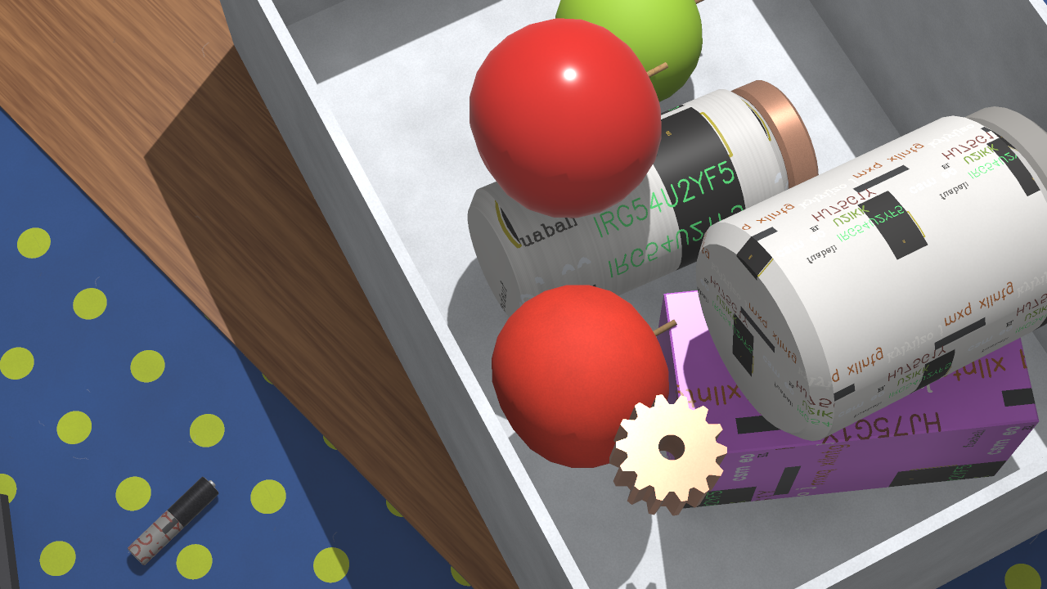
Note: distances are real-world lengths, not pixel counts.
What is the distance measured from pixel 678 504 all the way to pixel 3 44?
1.368 feet

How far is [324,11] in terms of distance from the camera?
86.4 cm

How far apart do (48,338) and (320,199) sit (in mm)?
138

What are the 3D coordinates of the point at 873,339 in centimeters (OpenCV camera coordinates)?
(12.2, 1.6, 62.5)

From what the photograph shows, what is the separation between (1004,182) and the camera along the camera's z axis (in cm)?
64.3

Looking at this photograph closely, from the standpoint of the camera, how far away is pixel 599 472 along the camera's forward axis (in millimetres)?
776

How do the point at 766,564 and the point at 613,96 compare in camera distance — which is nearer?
the point at 613,96

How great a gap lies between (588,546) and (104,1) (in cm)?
35.7

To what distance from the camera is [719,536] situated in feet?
2.51

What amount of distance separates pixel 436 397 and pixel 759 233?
161 mm

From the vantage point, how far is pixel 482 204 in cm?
75.3

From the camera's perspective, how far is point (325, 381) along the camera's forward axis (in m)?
0.80

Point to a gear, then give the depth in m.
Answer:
[675, 438], 0.670 m

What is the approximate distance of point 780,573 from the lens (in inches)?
29.87

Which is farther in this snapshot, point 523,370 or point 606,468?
point 606,468

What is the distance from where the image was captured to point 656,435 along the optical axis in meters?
0.67

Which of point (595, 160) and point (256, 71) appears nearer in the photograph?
point (595, 160)

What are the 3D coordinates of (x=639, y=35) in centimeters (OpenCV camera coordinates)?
(5.1, -11.3, 78.4)
